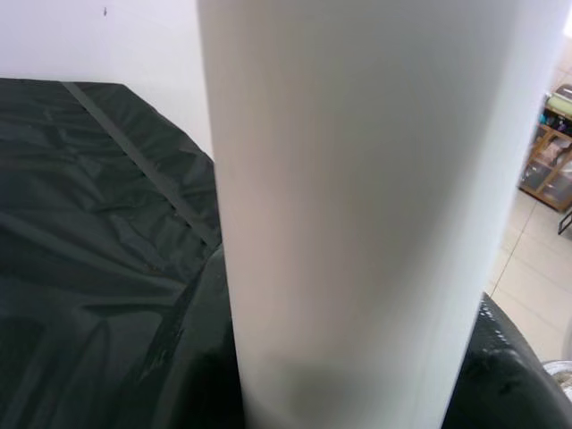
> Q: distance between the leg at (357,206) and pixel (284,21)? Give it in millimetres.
~25 millimetres
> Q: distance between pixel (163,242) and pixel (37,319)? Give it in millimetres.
~140 millimetres
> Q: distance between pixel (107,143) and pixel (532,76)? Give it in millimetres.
~561 millimetres
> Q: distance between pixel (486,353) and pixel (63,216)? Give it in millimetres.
~407 millimetres
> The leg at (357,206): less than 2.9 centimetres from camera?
no
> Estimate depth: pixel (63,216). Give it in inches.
~14.6 inches
